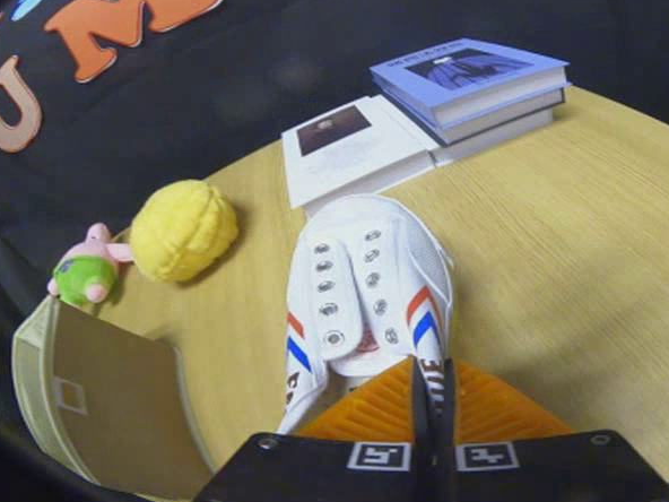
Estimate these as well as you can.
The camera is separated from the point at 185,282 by 48.7 cm.
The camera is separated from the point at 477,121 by 36.3 cm.
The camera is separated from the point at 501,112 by 35.6 cm.
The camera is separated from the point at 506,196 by 33.7 cm.
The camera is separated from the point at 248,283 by 42.0 cm.
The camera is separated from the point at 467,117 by 34.4 cm.
